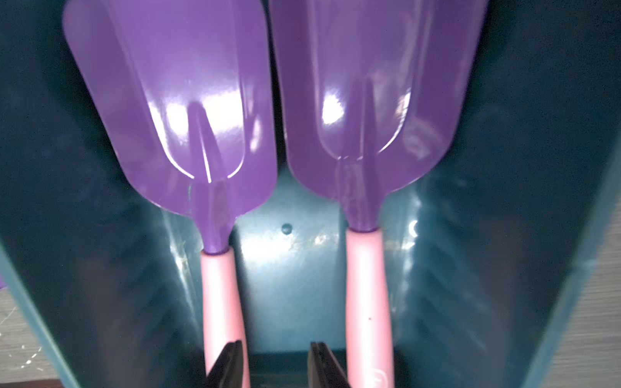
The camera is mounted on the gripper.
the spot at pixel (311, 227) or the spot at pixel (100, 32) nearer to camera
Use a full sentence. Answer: Between the spot at pixel (311, 227) and the spot at pixel (100, 32), the one that comes first in depth is the spot at pixel (100, 32).
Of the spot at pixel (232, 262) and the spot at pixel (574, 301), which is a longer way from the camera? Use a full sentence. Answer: For the spot at pixel (232, 262) versus the spot at pixel (574, 301), the deeper object is the spot at pixel (232, 262).
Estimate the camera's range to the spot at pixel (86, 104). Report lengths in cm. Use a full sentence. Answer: Measured from the camera, the spot at pixel (86, 104) is 8.8 centimeters away.
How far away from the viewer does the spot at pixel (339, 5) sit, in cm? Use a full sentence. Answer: In this image, the depth of the spot at pixel (339, 5) is roughly 8.7 centimeters.
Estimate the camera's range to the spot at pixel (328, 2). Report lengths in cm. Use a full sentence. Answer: Relative to the camera, the spot at pixel (328, 2) sits at a depth of 8.7 centimeters.
